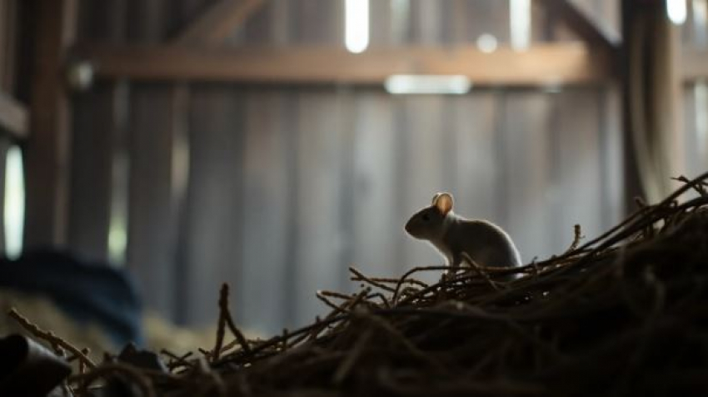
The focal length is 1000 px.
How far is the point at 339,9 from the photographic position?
4.21m

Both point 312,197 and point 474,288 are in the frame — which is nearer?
point 474,288

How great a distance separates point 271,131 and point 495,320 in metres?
3.46

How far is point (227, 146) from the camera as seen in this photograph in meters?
4.16

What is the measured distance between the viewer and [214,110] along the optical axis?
4.16m

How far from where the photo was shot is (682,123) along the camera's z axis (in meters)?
3.97

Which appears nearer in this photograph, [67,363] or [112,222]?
[67,363]

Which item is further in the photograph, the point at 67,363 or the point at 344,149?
the point at 344,149

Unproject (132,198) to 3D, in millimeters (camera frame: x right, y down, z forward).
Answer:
(-924, 2, 4145)

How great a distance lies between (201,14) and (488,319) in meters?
3.58

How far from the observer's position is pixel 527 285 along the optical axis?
87cm

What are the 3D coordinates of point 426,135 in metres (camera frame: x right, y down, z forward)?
(0.30, -0.26, 4.12)

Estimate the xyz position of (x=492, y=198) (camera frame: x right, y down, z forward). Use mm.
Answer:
(567, -2, 4070)

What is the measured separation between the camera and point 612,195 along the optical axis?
13.2 feet

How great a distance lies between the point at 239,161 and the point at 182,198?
11.1 inches

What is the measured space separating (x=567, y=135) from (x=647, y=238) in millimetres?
3238

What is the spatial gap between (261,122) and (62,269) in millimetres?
1041

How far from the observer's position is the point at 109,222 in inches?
164

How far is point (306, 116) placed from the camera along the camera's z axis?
415 centimetres

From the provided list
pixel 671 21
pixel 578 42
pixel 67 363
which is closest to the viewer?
pixel 67 363

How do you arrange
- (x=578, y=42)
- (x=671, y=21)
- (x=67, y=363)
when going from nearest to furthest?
(x=67, y=363) → (x=671, y=21) → (x=578, y=42)

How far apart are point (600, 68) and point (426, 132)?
0.74 m

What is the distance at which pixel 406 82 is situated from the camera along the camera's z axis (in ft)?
13.5
